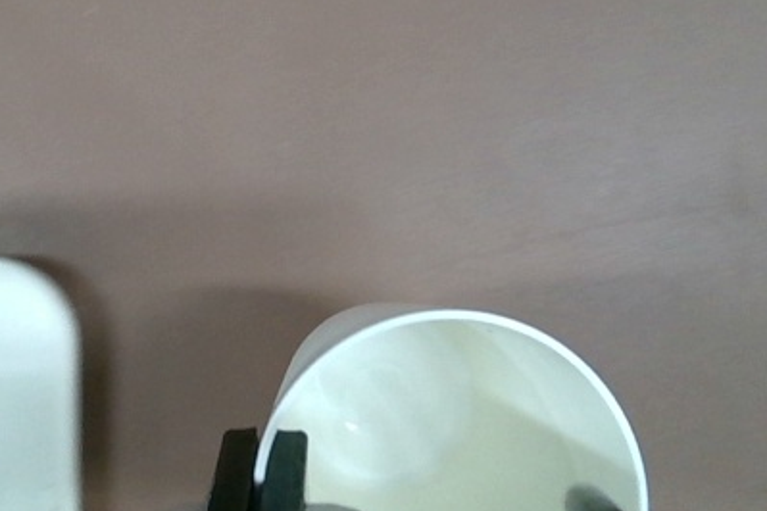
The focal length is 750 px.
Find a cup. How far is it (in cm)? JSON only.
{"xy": [446, 417], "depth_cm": 20.7}
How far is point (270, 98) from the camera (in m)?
0.276
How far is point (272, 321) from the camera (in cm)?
27.4
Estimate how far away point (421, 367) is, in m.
0.212
